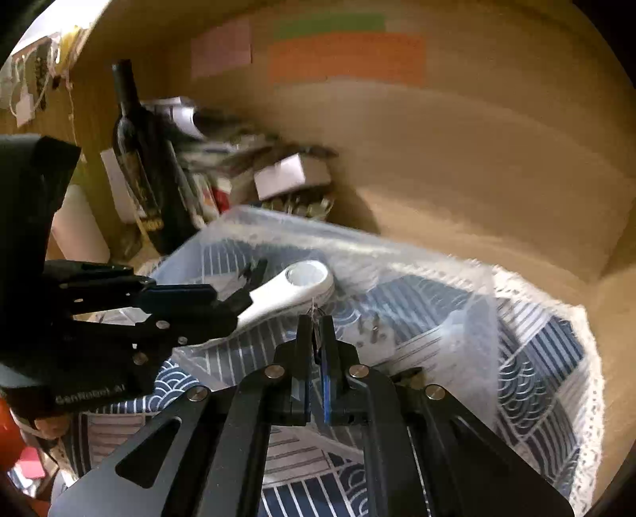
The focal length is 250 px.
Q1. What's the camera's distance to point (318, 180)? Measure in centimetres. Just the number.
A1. 29.1

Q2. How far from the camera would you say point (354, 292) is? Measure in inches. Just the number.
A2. 9.7

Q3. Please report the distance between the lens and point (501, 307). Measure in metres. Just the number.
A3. 0.211

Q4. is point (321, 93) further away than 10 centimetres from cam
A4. yes

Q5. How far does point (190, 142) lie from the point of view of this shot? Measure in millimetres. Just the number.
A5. 268

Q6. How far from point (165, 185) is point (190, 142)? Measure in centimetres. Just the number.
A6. 6.5

